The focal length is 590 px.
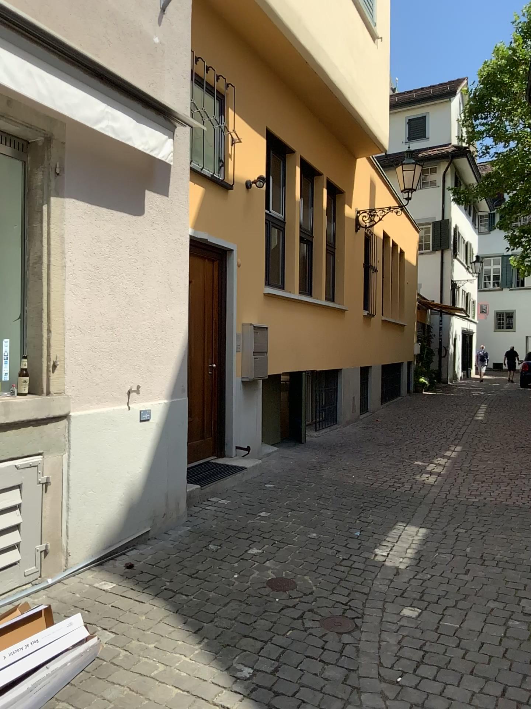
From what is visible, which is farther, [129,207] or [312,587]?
[129,207]

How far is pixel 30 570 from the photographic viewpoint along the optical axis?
11.1 ft

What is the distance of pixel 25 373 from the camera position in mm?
3588

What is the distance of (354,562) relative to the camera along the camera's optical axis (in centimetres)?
406

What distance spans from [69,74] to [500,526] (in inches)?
176

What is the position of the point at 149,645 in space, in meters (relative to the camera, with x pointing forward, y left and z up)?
(2.85, 0.57, -1.41)

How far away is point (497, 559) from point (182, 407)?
2.53 metres

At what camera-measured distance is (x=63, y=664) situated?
2.44m

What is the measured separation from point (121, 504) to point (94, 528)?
29 cm

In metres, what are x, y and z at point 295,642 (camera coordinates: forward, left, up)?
(2.97, -0.15, -1.46)

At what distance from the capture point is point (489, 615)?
3.29 meters

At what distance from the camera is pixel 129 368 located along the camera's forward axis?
413 cm

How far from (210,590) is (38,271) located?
7.07 ft

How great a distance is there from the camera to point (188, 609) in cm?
323

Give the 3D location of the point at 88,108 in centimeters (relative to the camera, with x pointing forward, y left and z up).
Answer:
(343, 104, 142)

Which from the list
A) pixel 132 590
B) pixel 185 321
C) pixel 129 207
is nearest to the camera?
pixel 132 590

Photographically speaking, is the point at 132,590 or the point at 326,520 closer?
the point at 132,590

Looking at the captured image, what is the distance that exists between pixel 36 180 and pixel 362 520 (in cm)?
357

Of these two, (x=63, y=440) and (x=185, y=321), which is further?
(x=185, y=321)

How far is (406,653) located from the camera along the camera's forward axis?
9.52 feet

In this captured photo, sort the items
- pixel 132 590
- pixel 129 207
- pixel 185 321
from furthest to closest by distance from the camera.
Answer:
pixel 185 321 > pixel 129 207 > pixel 132 590

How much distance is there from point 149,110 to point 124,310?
1.39 m

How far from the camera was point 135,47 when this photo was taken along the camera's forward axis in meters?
4.09
